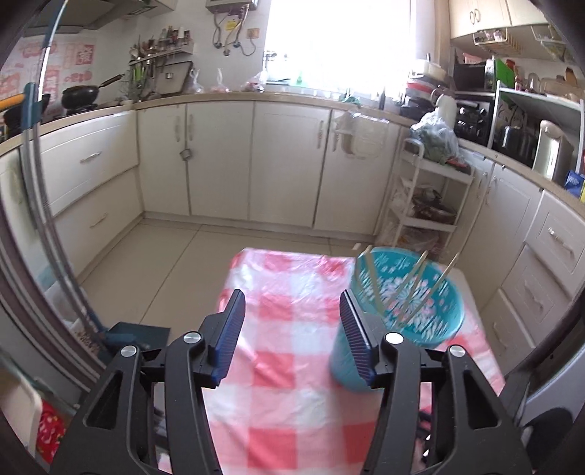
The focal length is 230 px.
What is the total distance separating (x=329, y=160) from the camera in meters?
1.14

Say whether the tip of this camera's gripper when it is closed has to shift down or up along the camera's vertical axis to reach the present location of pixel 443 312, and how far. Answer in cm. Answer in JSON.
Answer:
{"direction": "down", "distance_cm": 5.6}

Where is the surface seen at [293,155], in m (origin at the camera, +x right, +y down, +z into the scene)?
(0.017, -0.431, 1.135)

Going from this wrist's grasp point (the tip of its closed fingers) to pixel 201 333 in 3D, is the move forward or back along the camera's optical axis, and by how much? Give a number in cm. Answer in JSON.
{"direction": "back", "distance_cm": 5.6}

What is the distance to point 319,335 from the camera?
0.34 meters

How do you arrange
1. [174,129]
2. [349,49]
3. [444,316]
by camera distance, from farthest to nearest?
[349,49] → [174,129] → [444,316]

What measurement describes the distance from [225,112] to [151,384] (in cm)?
123.0

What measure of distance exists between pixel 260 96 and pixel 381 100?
99.2 cm

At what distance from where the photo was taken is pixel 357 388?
25.0 cm

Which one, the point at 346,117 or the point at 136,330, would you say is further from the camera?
the point at 346,117

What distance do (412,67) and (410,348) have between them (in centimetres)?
195.2

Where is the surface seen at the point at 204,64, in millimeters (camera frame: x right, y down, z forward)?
(-678, -1360, 1283)

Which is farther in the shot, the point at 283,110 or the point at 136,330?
the point at 283,110

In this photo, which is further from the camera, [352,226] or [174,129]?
[352,226]

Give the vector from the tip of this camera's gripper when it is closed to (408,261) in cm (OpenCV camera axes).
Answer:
(15.8, -0.2, 14.0)

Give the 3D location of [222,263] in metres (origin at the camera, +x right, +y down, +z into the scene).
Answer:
(-0.357, 0.142, 1.140)

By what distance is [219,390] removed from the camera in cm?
23.9

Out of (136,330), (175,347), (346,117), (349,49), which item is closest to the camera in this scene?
(175,347)

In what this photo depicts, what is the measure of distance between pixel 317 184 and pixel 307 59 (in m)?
1.09

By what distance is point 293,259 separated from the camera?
1.648ft

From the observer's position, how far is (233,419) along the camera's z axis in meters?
0.21

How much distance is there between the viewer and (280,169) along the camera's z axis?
1.18 m

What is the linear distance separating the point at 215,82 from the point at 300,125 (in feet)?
2.60

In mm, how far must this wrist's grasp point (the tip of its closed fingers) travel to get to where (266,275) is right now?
325

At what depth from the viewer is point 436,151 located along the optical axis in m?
0.83

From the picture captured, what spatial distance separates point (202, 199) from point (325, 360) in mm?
1240

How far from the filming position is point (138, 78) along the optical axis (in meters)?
1.16
